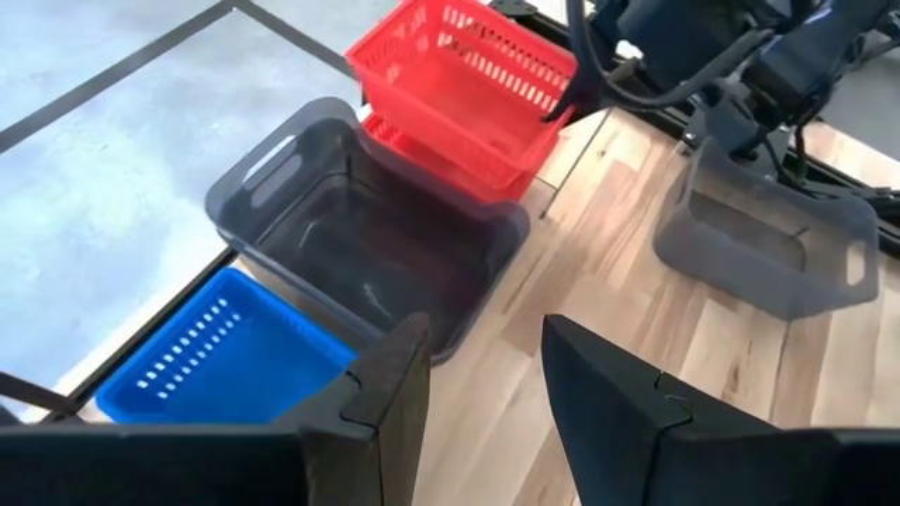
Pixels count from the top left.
Q: To slide the blue basket near (239, 357) toward the centre of the photo, which side of it should you push on, left or right?
A: left
Q: Suppose the image were accidentally flipped top-to-bottom. On which side of centre would the blue basket near (239, 357) then be, right or left?
A: left
